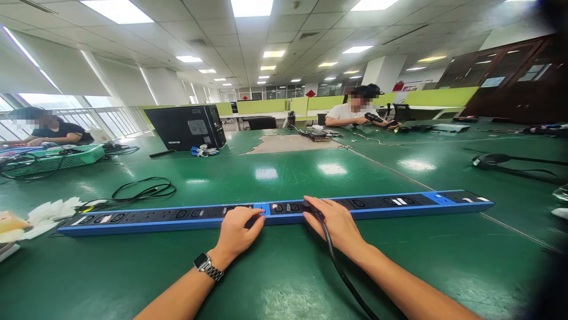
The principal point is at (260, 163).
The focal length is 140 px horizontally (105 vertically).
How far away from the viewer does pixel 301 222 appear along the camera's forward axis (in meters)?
0.362

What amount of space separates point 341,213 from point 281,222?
0.473 feet

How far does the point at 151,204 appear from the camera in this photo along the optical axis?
471 millimetres

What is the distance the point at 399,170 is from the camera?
59.6cm

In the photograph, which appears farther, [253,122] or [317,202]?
[253,122]

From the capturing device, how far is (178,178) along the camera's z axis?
2.042 feet

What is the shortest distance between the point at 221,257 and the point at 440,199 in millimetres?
573

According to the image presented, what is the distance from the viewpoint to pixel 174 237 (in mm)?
349

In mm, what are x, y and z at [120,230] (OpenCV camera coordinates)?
(-349, 221, 347)

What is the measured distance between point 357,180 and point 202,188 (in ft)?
1.965

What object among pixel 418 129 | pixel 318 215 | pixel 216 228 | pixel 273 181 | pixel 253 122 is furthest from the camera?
pixel 253 122

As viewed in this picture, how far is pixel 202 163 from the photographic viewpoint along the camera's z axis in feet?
2.579

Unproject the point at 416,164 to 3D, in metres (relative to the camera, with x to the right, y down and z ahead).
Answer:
(0.729, 0.006, 0.651)

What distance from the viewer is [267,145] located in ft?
3.338

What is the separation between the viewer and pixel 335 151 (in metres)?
0.818

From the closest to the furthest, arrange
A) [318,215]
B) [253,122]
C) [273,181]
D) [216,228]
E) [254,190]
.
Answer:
[318,215] < [216,228] < [254,190] < [273,181] < [253,122]

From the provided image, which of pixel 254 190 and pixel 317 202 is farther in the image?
pixel 254 190

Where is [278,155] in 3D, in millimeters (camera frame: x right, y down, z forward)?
(108, -56, 817)

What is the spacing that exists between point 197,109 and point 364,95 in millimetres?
1589

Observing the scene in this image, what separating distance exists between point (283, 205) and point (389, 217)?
0.261 meters

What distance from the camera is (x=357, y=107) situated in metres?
1.448

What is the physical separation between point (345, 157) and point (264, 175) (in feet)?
1.539

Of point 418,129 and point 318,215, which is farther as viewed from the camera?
point 418,129
